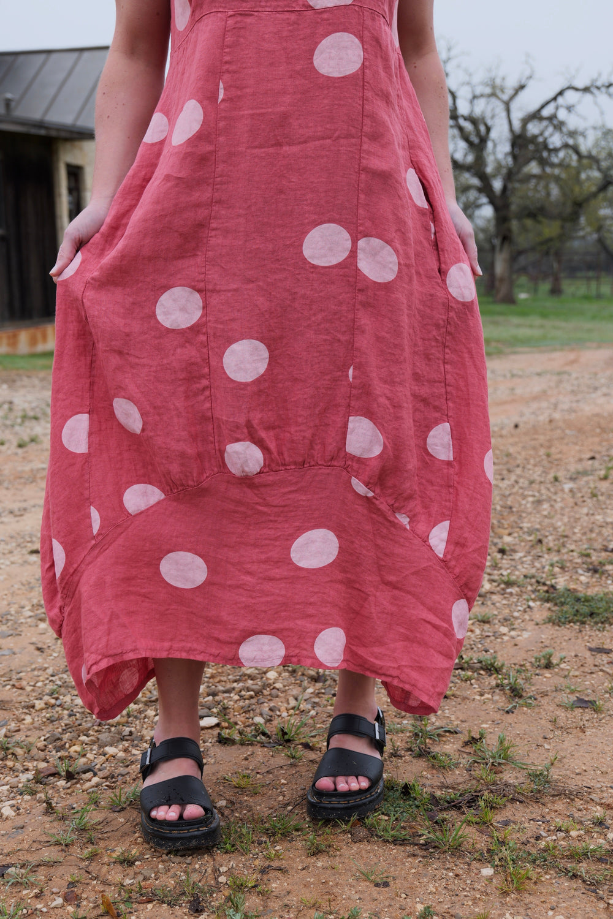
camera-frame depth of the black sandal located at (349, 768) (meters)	1.72
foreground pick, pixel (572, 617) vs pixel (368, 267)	pixel (368, 267)
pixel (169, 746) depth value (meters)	1.69
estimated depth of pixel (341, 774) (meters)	1.71
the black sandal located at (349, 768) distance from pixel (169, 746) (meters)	0.28
